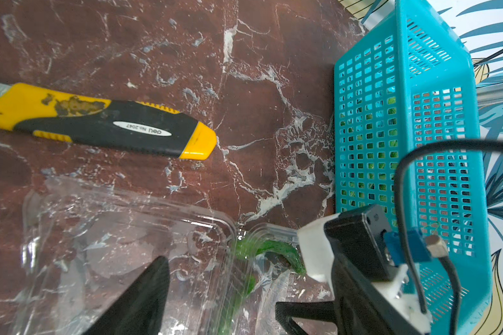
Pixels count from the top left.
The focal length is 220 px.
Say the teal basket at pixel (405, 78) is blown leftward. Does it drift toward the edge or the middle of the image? the middle
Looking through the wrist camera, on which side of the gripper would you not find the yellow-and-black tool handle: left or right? right
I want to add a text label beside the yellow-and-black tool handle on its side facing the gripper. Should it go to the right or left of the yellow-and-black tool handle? right
